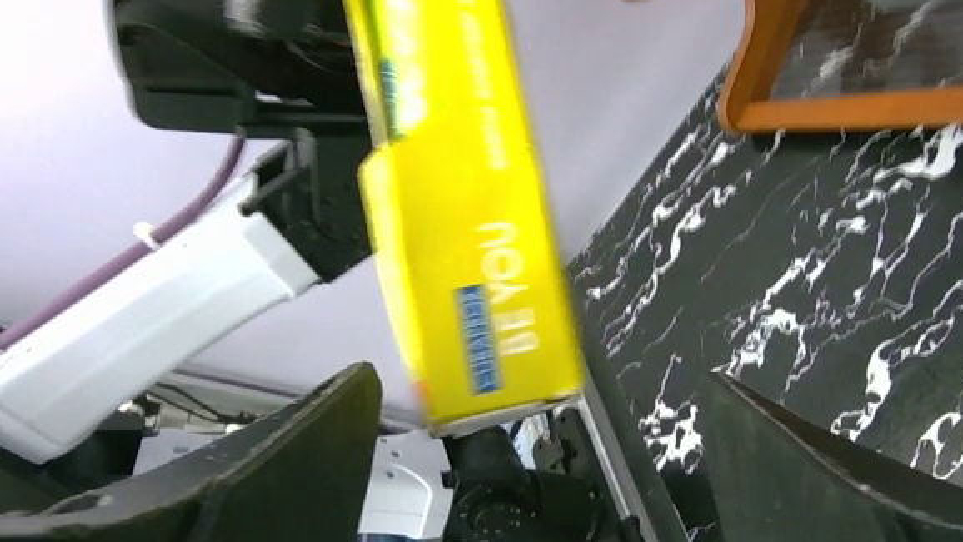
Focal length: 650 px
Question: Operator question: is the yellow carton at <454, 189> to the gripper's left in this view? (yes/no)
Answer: yes

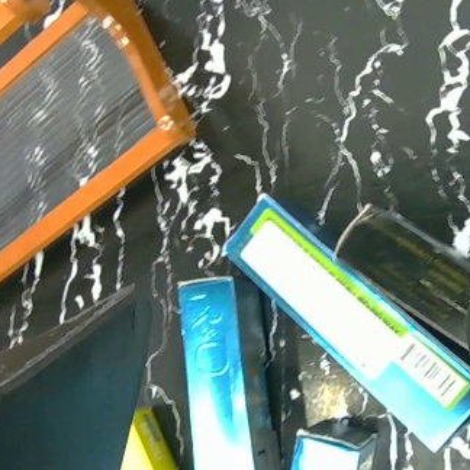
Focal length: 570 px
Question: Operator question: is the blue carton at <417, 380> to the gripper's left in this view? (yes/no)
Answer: no

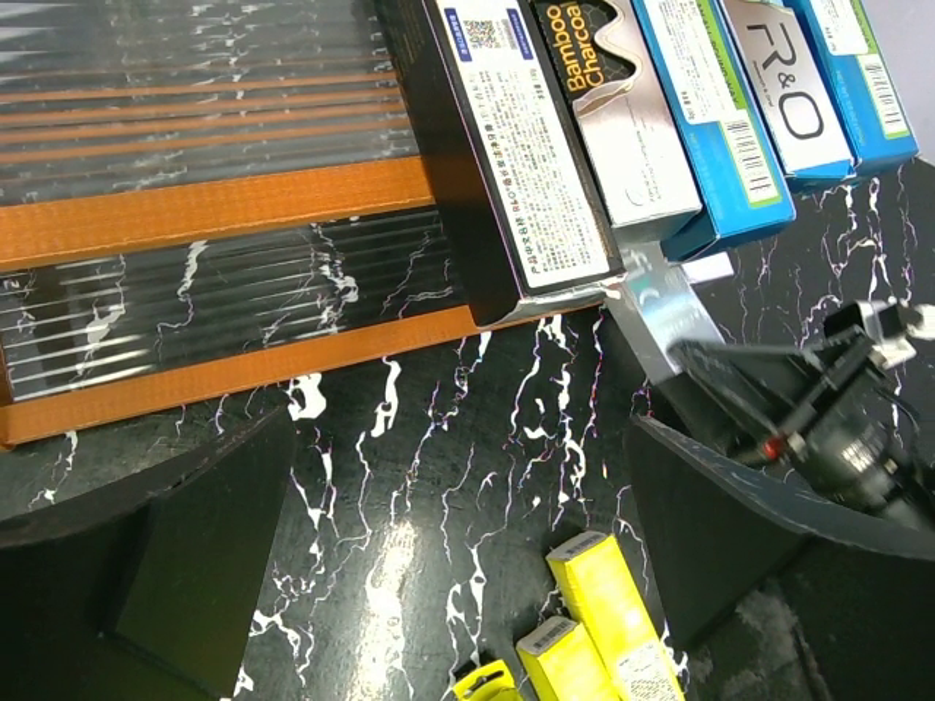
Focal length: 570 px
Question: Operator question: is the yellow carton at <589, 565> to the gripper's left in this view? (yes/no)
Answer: no

